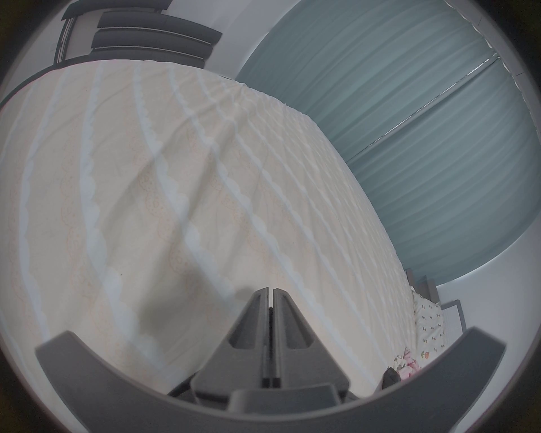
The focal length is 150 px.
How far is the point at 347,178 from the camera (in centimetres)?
65.4

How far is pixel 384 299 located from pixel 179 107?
683 millimetres

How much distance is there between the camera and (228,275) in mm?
123

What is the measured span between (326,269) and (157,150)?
281mm

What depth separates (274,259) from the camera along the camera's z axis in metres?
0.164

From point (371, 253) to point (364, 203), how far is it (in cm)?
36.2

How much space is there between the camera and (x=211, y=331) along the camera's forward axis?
0.299ft

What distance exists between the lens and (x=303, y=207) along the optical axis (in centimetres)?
25.7

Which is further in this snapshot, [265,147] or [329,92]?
[329,92]

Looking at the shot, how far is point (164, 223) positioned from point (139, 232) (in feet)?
0.072

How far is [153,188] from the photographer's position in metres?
0.111

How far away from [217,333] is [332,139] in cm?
145.7

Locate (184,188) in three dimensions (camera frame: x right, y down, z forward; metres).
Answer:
(-0.083, -0.027, 0.130)

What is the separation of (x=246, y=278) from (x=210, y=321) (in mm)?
50

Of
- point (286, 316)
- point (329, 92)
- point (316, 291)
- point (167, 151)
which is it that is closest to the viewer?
point (286, 316)

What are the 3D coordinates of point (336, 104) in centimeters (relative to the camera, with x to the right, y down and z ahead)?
(58.3, -98.5, 102.4)

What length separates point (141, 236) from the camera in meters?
0.090

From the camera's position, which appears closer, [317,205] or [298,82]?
[317,205]

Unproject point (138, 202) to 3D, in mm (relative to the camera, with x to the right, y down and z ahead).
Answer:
(-110, -12, 97)

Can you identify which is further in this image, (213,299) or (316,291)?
(316,291)

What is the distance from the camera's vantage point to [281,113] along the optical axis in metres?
0.488

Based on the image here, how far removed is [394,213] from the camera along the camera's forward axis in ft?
3.460

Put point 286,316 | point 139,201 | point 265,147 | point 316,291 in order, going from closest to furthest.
point 286,316
point 139,201
point 316,291
point 265,147
